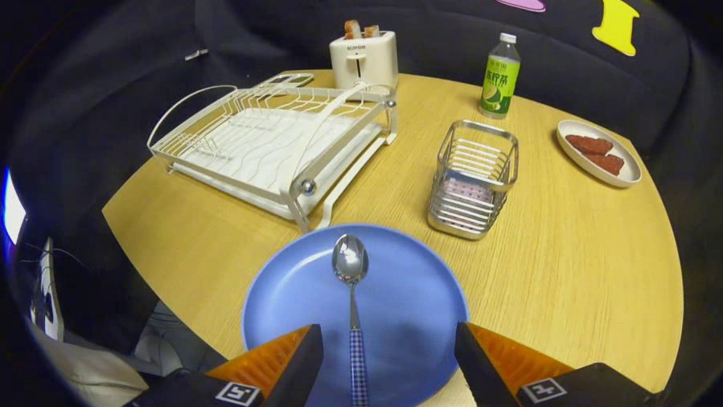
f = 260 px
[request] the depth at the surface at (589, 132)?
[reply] 38.7 cm
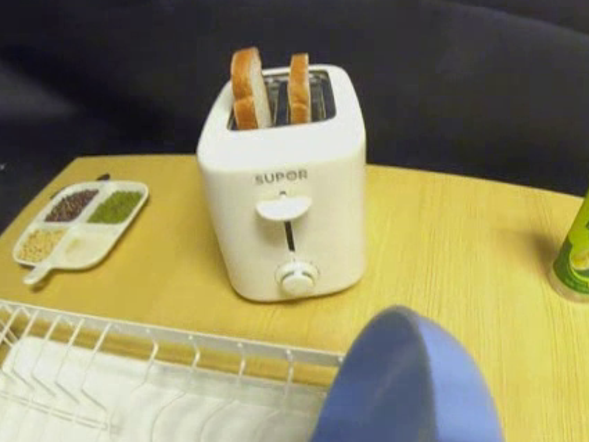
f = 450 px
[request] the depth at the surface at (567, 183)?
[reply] 58.7 cm
